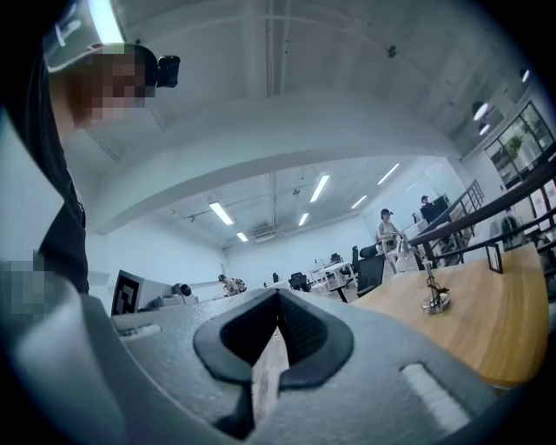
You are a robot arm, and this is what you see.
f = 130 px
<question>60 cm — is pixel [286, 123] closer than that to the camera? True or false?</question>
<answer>false</answer>
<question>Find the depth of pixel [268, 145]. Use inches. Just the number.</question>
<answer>43.7</answer>
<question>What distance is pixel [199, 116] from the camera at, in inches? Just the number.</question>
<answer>47.4</answer>
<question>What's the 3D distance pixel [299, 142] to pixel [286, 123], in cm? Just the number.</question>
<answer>33.4</answer>
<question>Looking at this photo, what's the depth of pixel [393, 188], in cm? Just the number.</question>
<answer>434.8</answer>
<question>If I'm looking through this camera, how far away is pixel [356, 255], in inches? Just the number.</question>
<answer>145.1</answer>
